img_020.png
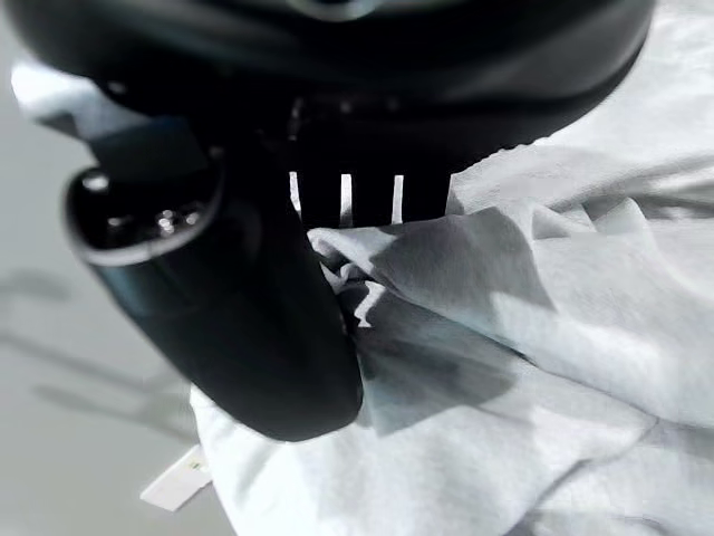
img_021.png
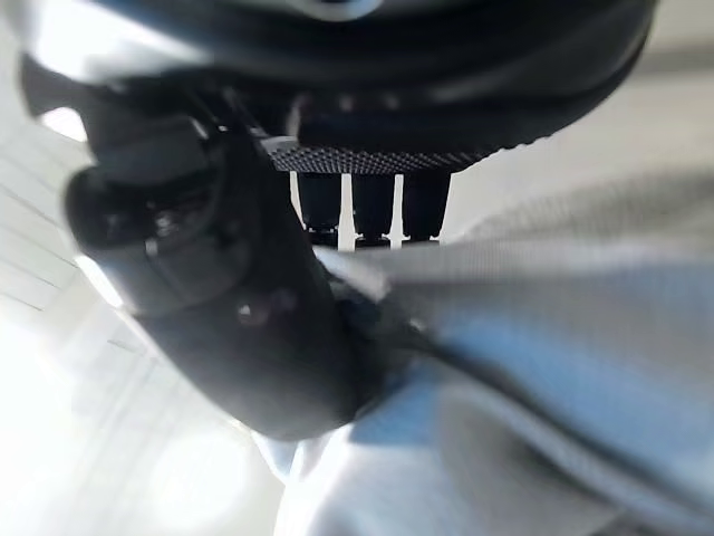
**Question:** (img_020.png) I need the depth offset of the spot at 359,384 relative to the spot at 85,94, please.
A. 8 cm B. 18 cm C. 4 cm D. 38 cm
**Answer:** C

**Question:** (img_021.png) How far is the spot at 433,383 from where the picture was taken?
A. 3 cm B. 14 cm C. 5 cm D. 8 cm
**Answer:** D

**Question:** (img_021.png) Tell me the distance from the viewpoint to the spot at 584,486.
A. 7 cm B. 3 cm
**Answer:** A

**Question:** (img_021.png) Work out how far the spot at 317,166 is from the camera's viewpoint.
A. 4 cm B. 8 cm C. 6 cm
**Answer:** B

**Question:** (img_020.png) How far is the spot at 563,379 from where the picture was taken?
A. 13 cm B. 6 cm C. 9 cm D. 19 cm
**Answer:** C

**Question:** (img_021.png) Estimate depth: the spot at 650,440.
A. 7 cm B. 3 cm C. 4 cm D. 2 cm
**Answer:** A

